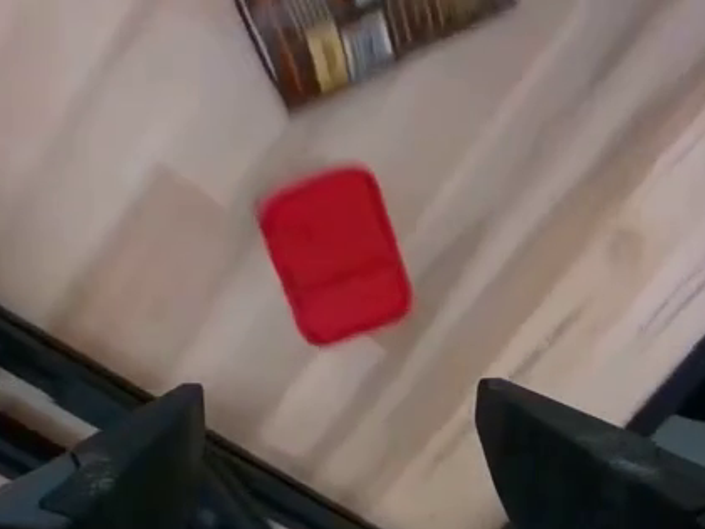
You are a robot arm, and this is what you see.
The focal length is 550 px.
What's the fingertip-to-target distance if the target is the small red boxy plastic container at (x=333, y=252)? 10.6cm.
